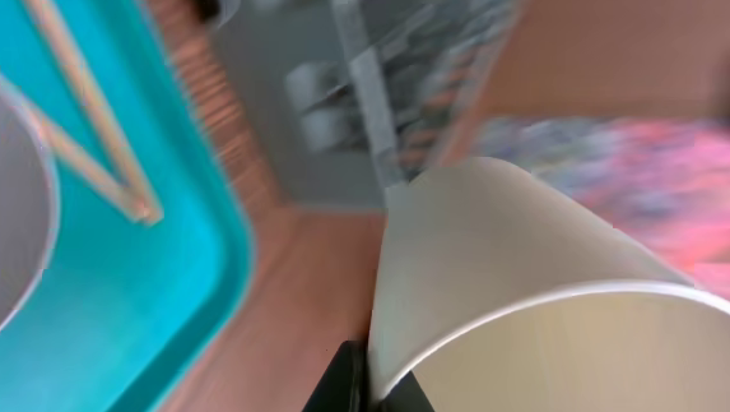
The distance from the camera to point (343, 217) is 438 millimetres.
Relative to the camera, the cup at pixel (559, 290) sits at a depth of 62 millimetres.
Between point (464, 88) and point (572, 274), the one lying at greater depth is point (464, 88).
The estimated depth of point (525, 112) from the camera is 846 millimetres.
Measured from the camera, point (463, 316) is 66 millimetres away.
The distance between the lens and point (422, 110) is 426 millimetres.
